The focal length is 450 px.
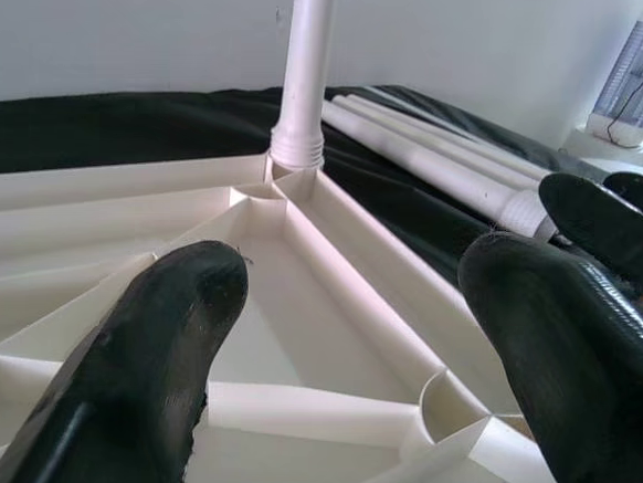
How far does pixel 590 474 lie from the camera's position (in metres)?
0.065

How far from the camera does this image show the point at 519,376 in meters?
0.081

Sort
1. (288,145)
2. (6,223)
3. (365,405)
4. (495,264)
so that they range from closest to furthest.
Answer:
(495,264), (365,405), (6,223), (288,145)

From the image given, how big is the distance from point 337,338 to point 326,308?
2.7 centimetres

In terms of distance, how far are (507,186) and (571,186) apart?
25.1 cm

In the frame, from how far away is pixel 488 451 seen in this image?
22.8 cm

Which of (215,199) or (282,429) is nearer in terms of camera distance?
(282,429)

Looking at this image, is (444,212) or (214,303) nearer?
(214,303)

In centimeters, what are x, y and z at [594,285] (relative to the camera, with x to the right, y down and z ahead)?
(4.1, 0.7, 6.8)

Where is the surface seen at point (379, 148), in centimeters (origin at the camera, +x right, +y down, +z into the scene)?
(7.0, -11.2, 54.2)

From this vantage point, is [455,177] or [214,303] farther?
[455,177]

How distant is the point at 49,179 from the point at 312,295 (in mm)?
227

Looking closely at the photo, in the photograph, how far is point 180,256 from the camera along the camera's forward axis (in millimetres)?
83

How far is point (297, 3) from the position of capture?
0.373 m

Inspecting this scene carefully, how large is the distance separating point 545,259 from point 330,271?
0.254m

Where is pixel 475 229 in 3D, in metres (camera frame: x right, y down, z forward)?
(0.142, -0.011, 0.415)

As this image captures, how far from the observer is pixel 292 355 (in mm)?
277

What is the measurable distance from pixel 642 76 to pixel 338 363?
140.1cm

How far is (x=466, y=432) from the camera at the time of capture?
0.226 m

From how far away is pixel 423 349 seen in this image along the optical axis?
0.264 m

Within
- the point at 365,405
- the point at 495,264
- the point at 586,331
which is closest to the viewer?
the point at 586,331

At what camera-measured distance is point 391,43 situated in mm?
817

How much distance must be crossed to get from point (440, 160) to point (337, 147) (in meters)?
0.134
